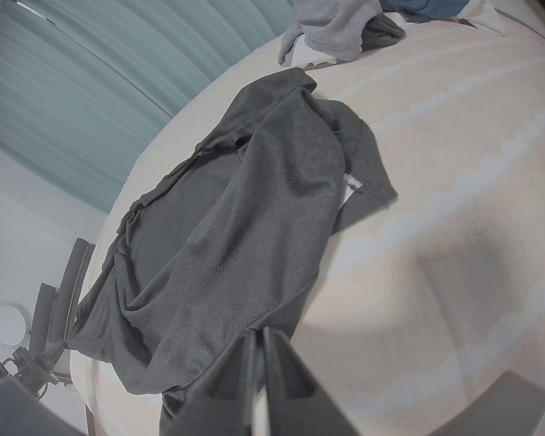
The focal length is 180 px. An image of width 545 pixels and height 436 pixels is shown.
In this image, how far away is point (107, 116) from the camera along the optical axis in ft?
3.364

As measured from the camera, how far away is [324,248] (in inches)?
3.86

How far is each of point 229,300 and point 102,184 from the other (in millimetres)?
2367

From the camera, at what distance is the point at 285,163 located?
0.117 meters

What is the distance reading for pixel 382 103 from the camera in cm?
13.7

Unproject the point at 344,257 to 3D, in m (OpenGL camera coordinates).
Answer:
(0.041, -0.022, -0.097)

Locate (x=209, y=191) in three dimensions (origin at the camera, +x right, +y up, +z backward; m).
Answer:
(-0.074, 0.032, -0.206)

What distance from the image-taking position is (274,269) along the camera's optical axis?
0.327 ft

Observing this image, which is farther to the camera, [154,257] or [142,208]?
[142,208]

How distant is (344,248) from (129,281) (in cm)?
27.7

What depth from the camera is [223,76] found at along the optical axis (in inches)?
29.85

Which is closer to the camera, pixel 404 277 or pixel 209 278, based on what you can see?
pixel 404 277

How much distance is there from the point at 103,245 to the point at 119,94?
1272mm

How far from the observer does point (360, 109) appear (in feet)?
0.482

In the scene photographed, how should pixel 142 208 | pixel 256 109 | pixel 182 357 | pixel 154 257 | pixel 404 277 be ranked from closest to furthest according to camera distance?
pixel 404 277, pixel 182 357, pixel 256 109, pixel 154 257, pixel 142 208

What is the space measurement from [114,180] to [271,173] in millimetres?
2220

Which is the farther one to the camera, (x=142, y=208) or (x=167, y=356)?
(x=142, y=208)

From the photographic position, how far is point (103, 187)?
1.522 m

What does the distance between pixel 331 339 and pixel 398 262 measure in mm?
53

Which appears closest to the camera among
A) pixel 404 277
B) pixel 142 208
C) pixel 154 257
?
pixel 404 277

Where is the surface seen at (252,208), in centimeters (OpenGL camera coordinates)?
(-1.3, 0.6, -11.5)

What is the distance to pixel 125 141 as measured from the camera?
1.243 meters

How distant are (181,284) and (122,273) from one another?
0.654ft
